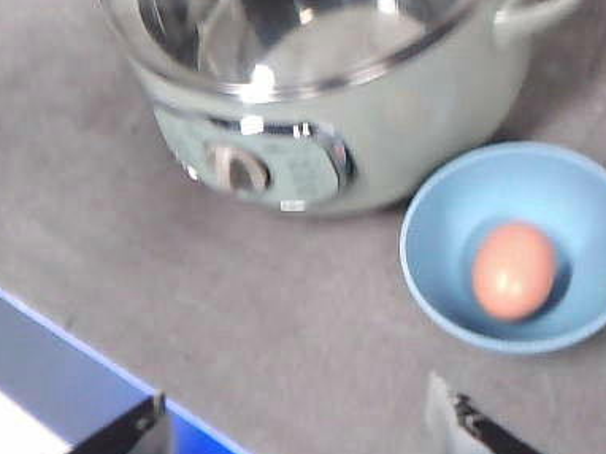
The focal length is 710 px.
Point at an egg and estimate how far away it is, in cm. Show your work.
Location: (516, 267)
Opposite edges: (500, 320), (527, 224)
Apparent size = √((527 - 500)² + (320 - 224)²) = 100 px
Actual size ≈ 5.5 cm
Depth = focal length · actual size / apparent size = 710 · 5.5 / 100 = 39.0 cm
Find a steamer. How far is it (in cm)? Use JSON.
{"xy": [421, 99], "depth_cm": 36.2}
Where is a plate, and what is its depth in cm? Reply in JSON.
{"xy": [586, 194], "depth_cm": 38.9}
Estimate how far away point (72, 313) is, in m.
0.48
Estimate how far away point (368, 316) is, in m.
0.43
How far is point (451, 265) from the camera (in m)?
0.42
